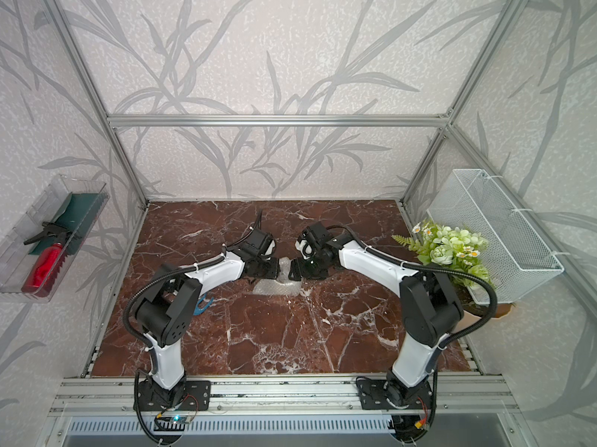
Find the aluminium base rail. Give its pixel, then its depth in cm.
(106, 395), 76.5 cm
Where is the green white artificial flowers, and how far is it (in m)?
(458, 249), 0.675 m
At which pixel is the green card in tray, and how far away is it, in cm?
(85, 211), 69.6 cm
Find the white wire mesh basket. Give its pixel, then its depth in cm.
(515, 265), 60.1 cm
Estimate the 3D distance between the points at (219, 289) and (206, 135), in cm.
56.8
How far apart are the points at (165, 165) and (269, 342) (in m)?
0.791
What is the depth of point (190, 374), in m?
0.794
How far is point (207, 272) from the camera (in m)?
0.564
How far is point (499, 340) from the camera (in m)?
0.794
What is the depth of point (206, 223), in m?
1.150
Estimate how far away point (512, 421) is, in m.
0.717
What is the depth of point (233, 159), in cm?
111.4
